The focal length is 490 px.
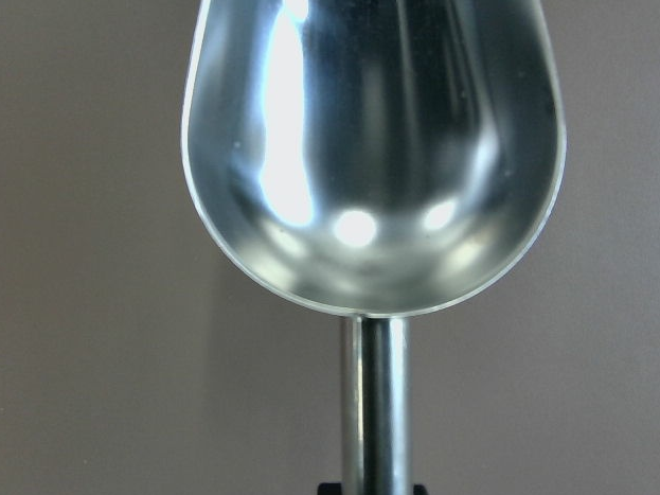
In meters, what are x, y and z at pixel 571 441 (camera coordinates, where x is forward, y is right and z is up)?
(0.254, 0.125, -0.100)

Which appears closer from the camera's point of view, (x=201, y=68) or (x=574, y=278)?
(x=201, y=68)

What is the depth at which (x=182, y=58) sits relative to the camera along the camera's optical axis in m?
0.262

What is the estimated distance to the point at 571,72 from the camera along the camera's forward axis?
252 mm

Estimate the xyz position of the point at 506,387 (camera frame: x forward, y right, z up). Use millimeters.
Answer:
(255, 92, -73)

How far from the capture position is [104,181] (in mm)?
264

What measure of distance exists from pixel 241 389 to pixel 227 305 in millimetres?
45

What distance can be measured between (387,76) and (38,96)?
0.222m

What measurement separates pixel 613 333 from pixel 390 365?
0.195m

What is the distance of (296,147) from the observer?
132 millimetres

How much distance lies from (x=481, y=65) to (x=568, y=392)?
0.192 metres

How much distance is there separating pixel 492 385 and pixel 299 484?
4.50 inches

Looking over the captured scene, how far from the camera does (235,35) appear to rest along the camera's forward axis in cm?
12.9

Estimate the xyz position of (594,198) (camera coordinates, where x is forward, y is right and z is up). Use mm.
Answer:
(252, 137, 25)

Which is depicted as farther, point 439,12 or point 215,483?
point 215,483

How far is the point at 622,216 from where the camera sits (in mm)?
252

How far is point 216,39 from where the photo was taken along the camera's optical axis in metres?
0.127

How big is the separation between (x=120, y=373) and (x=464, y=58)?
23.3cm

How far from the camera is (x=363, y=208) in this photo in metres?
0.133

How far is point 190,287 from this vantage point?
262mm
